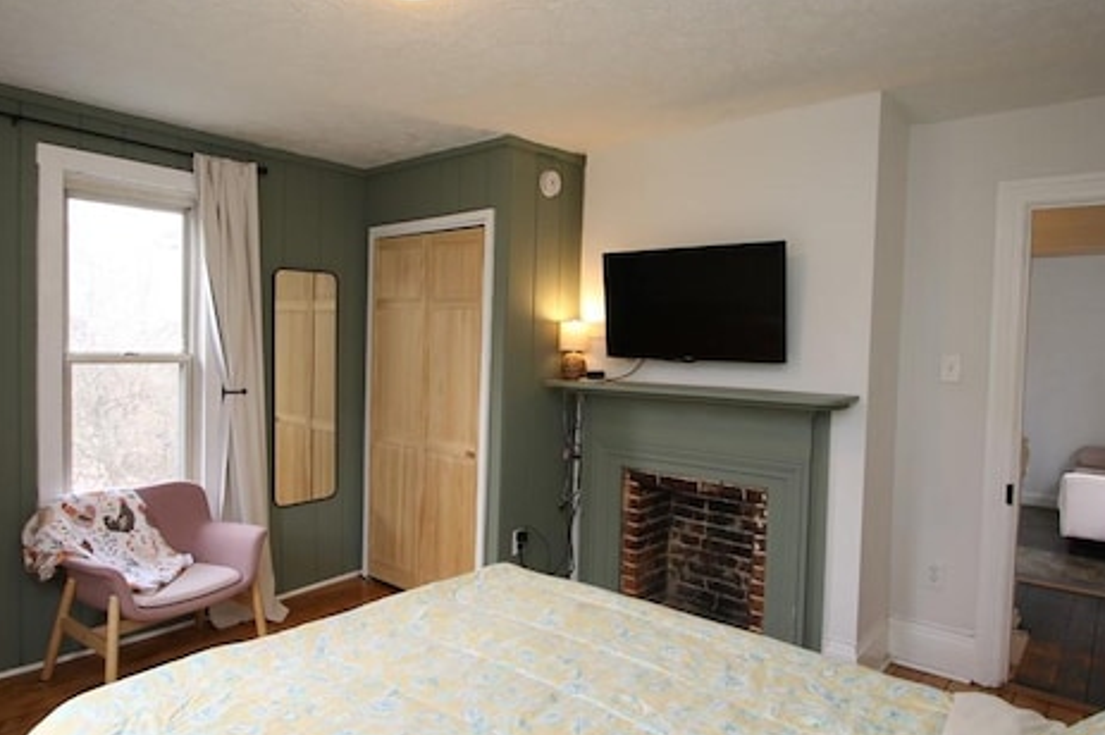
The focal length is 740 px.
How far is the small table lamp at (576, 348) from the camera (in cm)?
386.3
